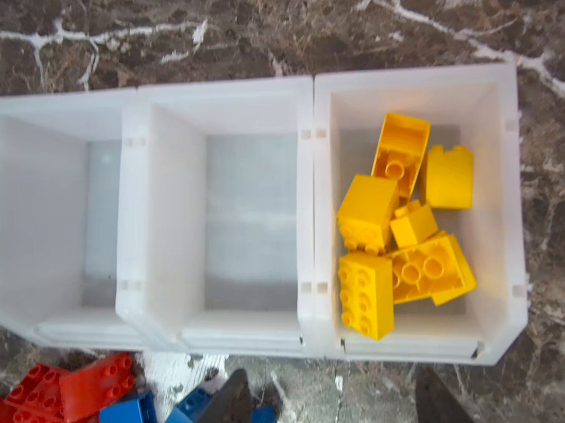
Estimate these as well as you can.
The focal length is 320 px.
1. Horizontal direction for moving the yellow brick at (366, 271) to the blue lego at (129, 422)? (left/right)
Format: JSON
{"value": "left"}
2. vertically in the picture, does the yellow brick at (366, 271) go down or up to reach the blue brick at (263, 420)? Format: JSON
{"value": "down"}
3. Does the blue brick at (263, 420) have to be shifted right or left in the frame to come in line with the gripper? Format: JSON
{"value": "right"}
4. In the frame, which way do you look from the yellow brick at (366, 271) to find the blue lego at (129, 422): down or up? Format: JSON
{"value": "down"}
